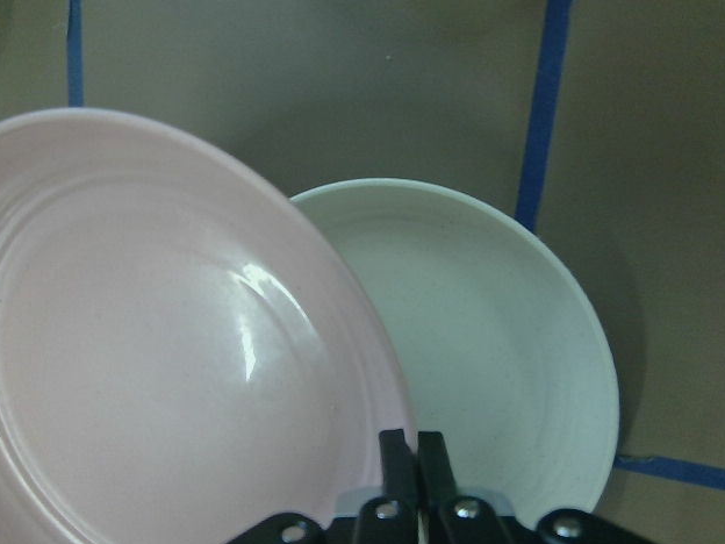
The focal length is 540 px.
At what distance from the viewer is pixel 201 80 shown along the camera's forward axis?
26.8cm

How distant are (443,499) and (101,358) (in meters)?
0.130

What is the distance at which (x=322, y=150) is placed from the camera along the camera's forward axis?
256 mm

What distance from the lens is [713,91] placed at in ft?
0.676

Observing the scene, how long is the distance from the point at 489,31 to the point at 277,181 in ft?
0.386

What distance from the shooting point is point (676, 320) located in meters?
0.224

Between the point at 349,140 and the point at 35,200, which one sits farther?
the point at 349,140

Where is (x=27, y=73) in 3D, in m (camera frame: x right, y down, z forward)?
(-0.184, -0.109, 0.297)

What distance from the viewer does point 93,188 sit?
0.168 meters

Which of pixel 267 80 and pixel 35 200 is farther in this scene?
pixel 267 80

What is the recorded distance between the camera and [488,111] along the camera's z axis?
23.1 cm

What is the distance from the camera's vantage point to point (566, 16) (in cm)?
21.6

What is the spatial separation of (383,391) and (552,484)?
113 millimetres

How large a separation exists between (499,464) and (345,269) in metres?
0.148

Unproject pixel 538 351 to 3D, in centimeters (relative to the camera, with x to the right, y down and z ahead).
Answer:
(7.5, 3.4, 22.9)

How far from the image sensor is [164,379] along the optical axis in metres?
0.185

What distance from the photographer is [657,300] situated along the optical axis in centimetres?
22.4

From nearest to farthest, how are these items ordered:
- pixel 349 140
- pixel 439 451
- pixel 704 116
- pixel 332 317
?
pixel 439 451, pixel 332 317, pixel 704 116, pixel 349 140

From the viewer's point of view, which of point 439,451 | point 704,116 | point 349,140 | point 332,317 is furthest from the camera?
point 349,140

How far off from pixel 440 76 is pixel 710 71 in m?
0.104

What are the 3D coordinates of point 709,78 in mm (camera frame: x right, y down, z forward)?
(134, -75, 206)

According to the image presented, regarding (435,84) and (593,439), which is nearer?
(593,439)

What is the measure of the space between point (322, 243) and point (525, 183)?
0.394ft
